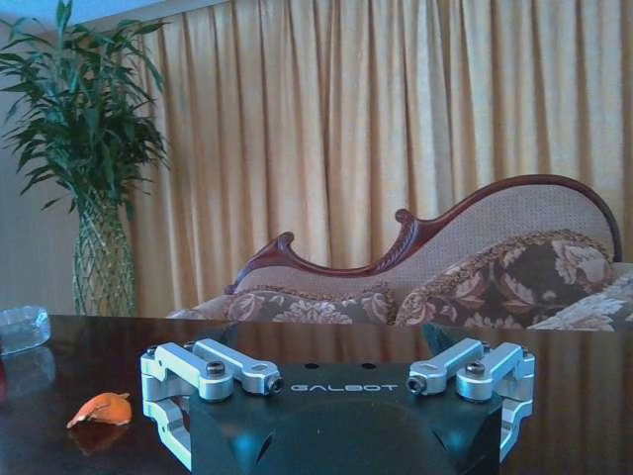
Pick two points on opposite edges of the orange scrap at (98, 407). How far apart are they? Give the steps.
True size ≈ 2.4 cm
Opposite edges: (98, 395), (100, 423)
Size in the image = √((100 - 98)² + (423 - 395)²) = 28 px
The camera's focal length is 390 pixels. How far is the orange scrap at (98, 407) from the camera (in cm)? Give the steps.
Distance = focal length × true size / size in the image = 390 × 2.4 / 28 = 33.4 cm
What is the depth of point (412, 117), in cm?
216.2
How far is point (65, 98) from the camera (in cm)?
185.7
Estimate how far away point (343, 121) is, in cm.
230.6
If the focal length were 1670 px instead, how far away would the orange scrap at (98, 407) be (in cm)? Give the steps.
Distance = focal length × true size / size in the image = 1670 × 2.4 / 28 = 143.1 cm
